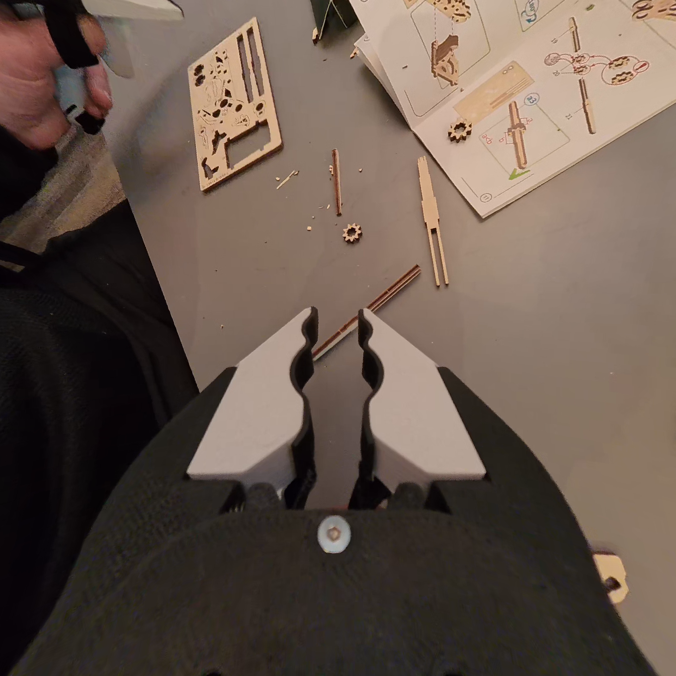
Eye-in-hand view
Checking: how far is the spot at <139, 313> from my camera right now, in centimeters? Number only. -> 28.1
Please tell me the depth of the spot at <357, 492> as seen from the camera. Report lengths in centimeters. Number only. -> 17.4
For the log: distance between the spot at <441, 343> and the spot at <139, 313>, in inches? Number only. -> 11.1
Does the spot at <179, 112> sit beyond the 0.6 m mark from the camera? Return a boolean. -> false
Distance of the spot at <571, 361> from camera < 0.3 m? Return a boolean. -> true
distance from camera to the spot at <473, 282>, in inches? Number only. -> 6.7
